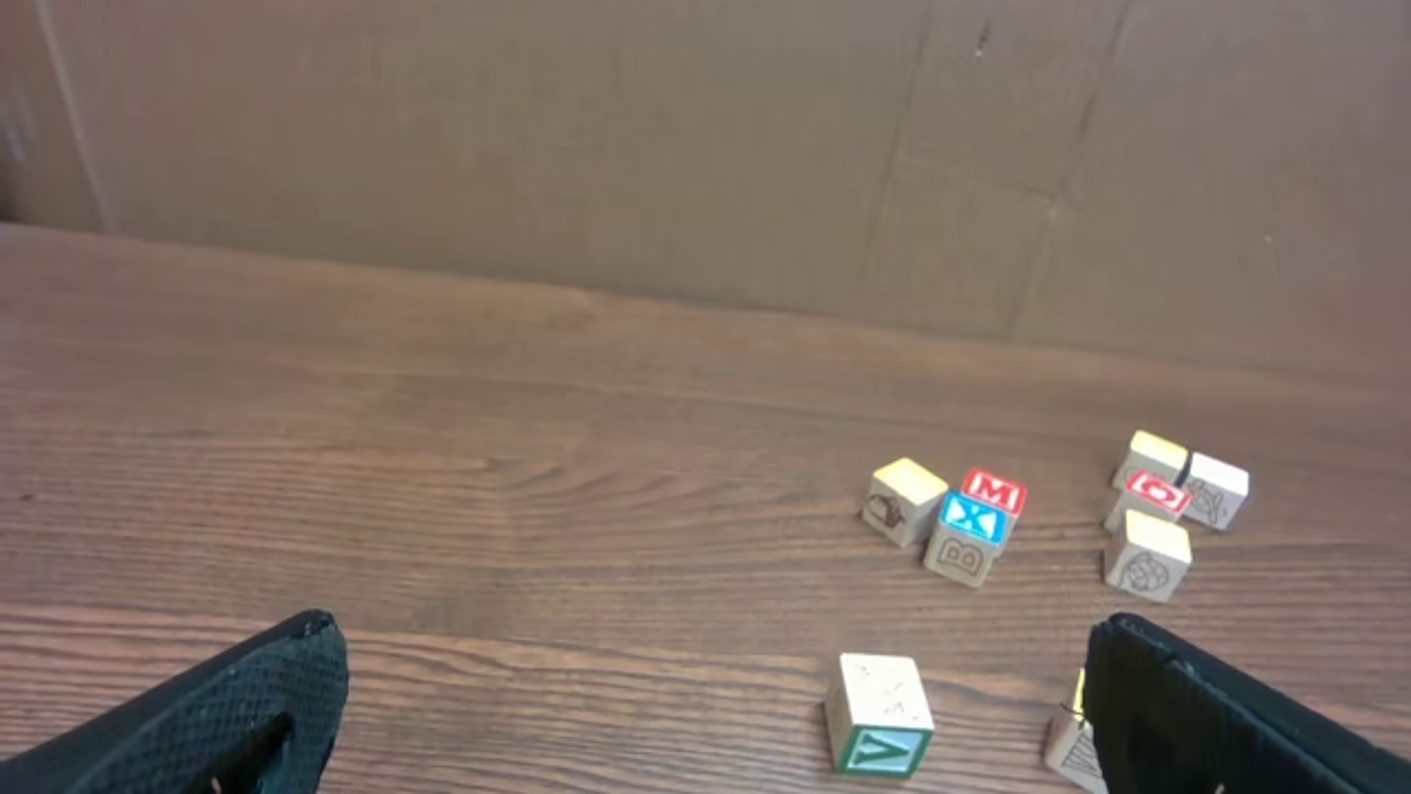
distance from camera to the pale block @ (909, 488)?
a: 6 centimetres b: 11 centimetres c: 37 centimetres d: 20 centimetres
c
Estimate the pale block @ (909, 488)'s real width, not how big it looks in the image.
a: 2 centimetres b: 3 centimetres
b
